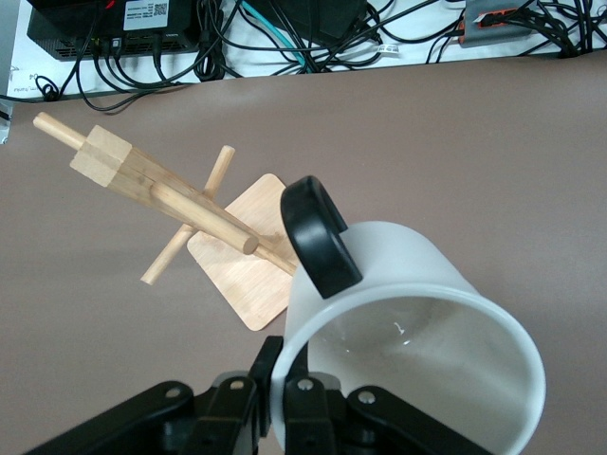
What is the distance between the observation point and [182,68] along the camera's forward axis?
1.897ft

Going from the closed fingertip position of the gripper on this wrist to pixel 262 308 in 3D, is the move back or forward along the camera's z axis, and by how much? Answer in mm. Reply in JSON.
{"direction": "forward", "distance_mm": 315}

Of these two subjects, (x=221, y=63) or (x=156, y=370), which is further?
(x=221, y=63)

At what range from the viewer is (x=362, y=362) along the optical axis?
0.200 metres

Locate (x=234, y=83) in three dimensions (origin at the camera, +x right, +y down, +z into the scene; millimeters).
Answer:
(-108, -223, 554)

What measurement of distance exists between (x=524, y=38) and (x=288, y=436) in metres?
0.625

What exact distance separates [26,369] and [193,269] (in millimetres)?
274

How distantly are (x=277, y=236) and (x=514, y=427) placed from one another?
38.5 cm

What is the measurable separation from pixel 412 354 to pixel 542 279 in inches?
13.88

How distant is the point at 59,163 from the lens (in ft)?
1.861

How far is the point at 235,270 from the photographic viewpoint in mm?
493

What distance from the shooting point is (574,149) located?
0.478m

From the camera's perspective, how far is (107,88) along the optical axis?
1.901 ft

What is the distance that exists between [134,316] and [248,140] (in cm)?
29.5

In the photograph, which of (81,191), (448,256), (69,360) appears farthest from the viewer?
(81,191)

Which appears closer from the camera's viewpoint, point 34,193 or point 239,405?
point 239,405

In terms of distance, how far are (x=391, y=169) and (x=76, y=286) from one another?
47.8cm

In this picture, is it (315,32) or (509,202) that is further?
(315,32)

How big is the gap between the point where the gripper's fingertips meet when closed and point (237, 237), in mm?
63

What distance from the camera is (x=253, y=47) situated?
557 mm

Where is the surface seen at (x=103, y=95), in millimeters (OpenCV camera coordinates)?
(-323, -217, 581)

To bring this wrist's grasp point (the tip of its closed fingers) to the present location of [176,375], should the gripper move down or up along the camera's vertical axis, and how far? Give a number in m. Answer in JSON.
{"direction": "down", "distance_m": 0.130}

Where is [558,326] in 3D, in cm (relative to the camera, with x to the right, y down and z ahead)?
(30.5, 11.5, 44.2)

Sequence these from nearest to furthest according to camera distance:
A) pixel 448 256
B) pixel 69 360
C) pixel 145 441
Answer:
pixel 145 441, pixel 448 256, pixel 69 360

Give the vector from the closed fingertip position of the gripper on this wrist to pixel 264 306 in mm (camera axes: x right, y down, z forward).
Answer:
(-45, 36, 315)

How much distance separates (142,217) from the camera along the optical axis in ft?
1.751

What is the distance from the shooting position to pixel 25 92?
0.606m
